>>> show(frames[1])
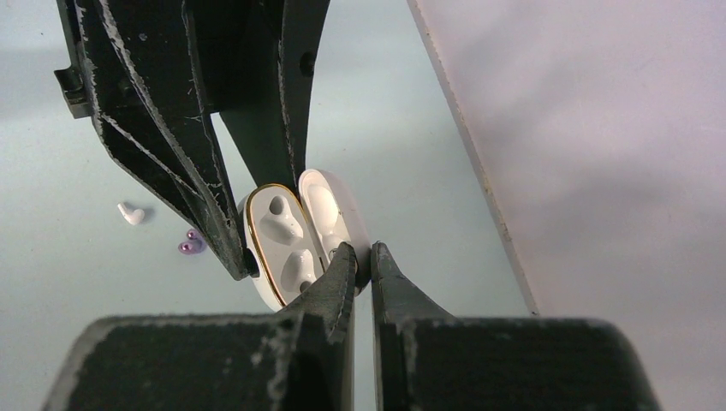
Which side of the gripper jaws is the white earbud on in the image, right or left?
Left.
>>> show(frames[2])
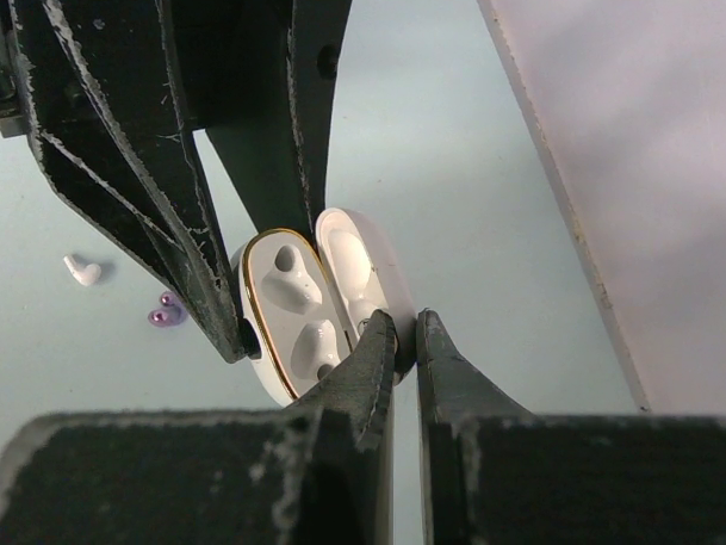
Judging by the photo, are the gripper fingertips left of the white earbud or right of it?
Right.
